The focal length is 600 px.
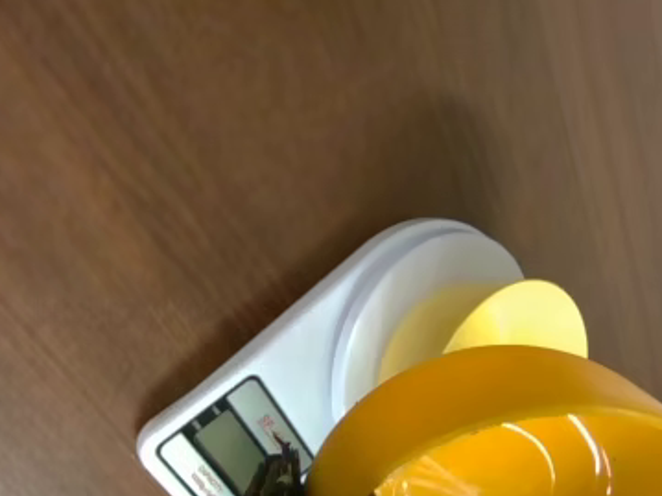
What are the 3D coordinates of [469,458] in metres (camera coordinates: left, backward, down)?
(-0.024, -0.104, 0.037)

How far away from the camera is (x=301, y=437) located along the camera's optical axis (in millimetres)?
292

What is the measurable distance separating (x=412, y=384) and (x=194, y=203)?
0.633ft

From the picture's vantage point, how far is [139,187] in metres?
0.25

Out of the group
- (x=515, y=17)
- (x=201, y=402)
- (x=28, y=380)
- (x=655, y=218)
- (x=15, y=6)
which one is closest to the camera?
(x=15, y=6)

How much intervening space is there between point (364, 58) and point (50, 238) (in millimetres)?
173

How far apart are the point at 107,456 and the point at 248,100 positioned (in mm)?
171

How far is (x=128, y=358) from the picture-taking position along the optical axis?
0.26 m

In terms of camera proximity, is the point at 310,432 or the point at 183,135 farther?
the point at 310,432

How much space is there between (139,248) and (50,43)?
85mm

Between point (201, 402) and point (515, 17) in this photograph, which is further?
point (515, 17)

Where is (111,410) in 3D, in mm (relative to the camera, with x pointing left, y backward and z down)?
(96, -258, 71)

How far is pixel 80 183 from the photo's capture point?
0.777 feet

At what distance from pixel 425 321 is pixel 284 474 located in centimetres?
20.0

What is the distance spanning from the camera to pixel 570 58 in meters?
0.40

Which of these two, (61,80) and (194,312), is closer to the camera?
(61,80)

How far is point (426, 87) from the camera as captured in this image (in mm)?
335

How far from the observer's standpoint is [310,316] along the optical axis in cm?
28.4

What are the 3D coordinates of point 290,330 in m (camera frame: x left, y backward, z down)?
(0.019, -0.279, 0.039)

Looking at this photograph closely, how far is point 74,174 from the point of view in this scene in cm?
23.5

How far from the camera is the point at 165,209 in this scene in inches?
10.18

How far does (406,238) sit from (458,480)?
0.696 ft

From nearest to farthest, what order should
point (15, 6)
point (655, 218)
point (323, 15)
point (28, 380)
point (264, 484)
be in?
point (264, 484) < point (15, 6) < point (28, 380) < point (323, 15) < point (655, 218)
